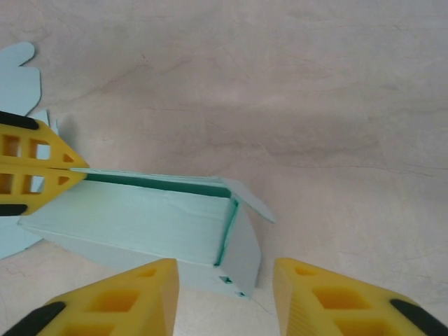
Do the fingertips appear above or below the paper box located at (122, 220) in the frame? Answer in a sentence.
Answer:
In the frame, the fingertips are below the paper box located at (122, 220).
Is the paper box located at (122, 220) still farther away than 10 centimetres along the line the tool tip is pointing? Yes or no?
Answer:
no
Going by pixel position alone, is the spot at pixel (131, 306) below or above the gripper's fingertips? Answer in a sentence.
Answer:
The spot at pixel (131, 306) appears below the gripper's fingertips in the 2D image.
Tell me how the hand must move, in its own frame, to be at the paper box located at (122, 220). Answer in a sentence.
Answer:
The TCP reaches the paper box located at (122, 220) after a tool-frame translation of 6.1 centimetres to the left, 2.7 centimetres down and 6.5 centimetres forward.
